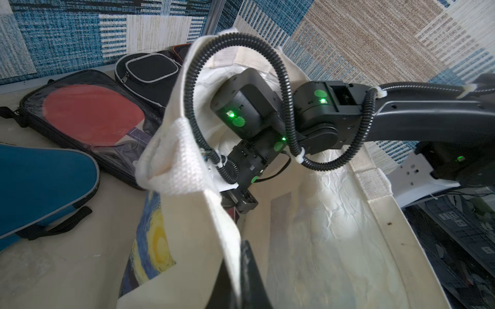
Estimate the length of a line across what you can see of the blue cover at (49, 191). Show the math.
True size ~ 12.6 cm
Edge pixels: (49, 148), (49, 235)
Size in the image = 235 - 148 = 87 px
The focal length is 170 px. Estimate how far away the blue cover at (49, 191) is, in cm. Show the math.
Depth = focal length * true size / size in the image = 170 * 12.6 / 87 = 24.6 cm
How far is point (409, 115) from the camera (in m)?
0.212
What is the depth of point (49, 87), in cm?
32.8
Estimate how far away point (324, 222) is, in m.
0.246
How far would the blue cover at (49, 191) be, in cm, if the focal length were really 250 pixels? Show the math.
Depth = focal length * true size / size in the image = 250 * 12.6 / 87 = 36.2 cm
